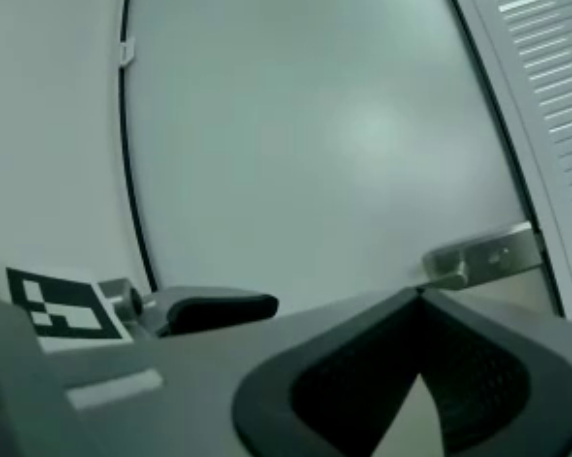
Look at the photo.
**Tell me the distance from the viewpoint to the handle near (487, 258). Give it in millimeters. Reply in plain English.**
The depth of the handle near (487, 258) is 354 mm.

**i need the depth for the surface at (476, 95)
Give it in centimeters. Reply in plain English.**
The surface at (476, 95) appears at a camera distance of 33.0 cm.

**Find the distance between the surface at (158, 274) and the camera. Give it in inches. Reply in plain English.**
The camera is separated from the surface at (158, 274) by 32.6 in.

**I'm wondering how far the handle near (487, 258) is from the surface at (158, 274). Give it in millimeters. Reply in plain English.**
The vector from the surface at (158, 274) to the handle near (487, 258) has a length of 773 mm.

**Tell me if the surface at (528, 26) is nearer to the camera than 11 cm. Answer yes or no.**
No.

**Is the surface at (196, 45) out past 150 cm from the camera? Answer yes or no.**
No.

